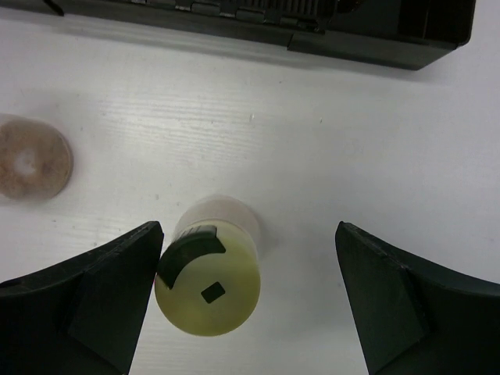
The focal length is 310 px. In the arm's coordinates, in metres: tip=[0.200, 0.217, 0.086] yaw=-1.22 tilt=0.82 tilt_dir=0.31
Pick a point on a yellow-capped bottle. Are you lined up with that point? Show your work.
Yellow-capped bottle: at (206, 289)
Going straight down, the gripper lands at: (247, 229)
Offset right in the picture ≈ -0.019 m
Offset up in the picture ≈ -0.022 m
Picture right, in the arm's axes = (cos(yaw), sin(yaw)) = (cos(-1.22), sin(-1.22)) = (0.344, -0.939)
Picture up, in the arm's axes = (-sin(yaw), cos(yaw)) = (0.939, 0.344)
Move = offset right × picture right + offset up × picture up = -0.019 × (0.344, -0.939) + (-0.022) × (0.939, 0.344) = (-0.027, 0.010) m
New position = tip + move = (0.200, 0.217) + (-0.027, 0.010) = (0.173, 0.227) m
Distance to move = √((-0.027)² + 0.010²) = 0.029 m
Lined up (within 0.02 m)? 0.029 ≥ 0.02, so no
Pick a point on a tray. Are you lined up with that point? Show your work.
Tray: at (375, 43)
Going straight down, the gripper lands at: (247, 229)
Offset right in the picture ≈ 0.085 m
Offset up in the picture ≈ 0.111 m
Picture right, in the arm's axes = (cos(yaw), sin(yaw)) = (cos(-1.22), sin(-1.22)) = (0.344, -0.939)
Picture up, in the arm's axes = (-sin(yaw), cos(yaw)) = (0.939, 0.344)
Move = offset right × picture right + offset up × picture up = 0.085 × (0.344, -0.939) + 0.111 × (0.939, 0.344) = (0.133, -0.042) m
New position = tip + move = (0.200, 0.217) + (0.133, -0.042) = (0.333, 0.175) m
Distance to move = √(0.133² + (-0.042)²) = 0.139 m
Lined up (within 0.02 m)? 0.139 ≥ 0.02, so no
